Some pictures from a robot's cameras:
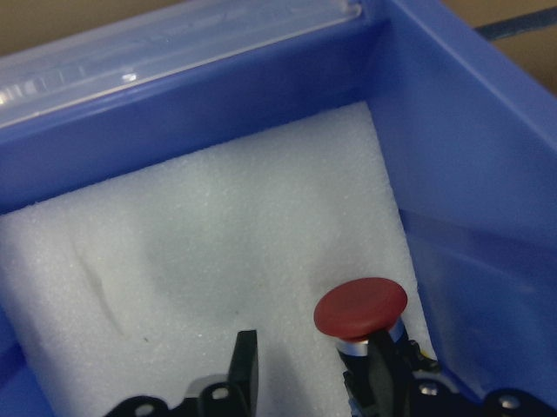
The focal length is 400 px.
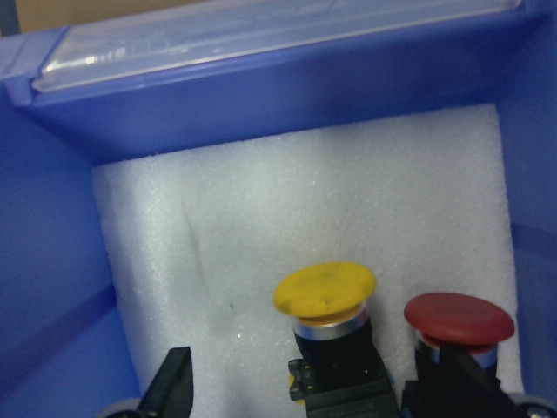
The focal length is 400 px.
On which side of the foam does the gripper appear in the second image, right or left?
left
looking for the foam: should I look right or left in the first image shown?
left
